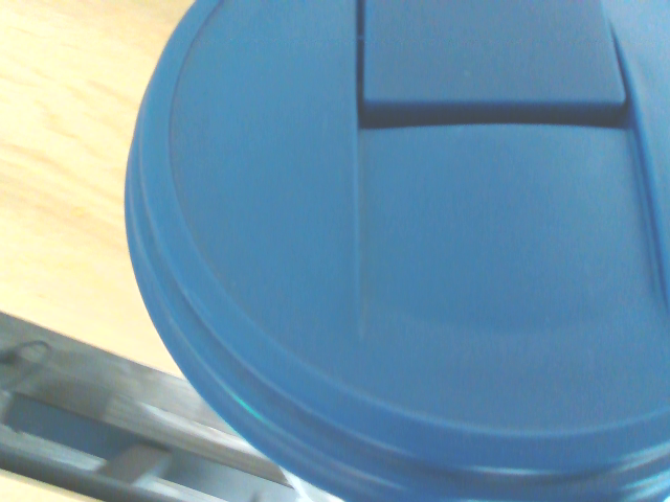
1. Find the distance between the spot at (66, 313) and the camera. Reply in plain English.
The depth of the spot at (66, 313) is 16.5 inches.
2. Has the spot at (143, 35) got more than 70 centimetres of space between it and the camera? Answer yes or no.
No
